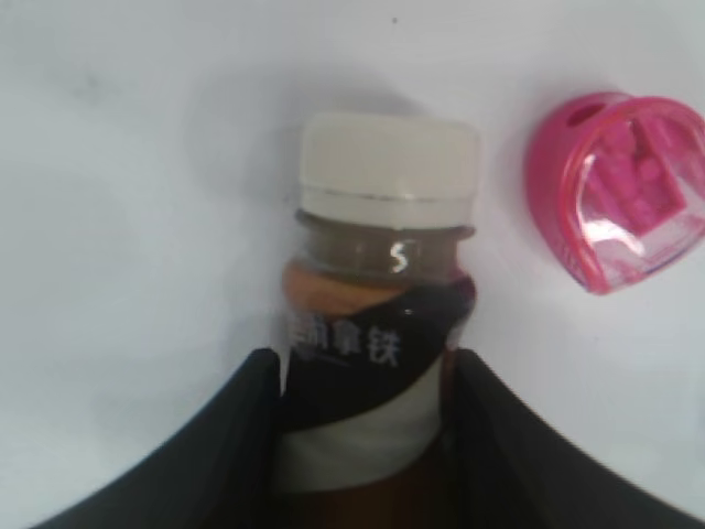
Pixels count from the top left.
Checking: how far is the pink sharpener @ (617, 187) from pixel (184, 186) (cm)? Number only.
9.1
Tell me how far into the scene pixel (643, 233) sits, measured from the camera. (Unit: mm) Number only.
117
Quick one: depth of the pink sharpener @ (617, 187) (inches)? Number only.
4.5
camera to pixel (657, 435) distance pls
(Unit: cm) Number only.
15.6
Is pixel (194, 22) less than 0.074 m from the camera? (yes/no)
no
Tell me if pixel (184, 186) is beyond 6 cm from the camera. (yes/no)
yes
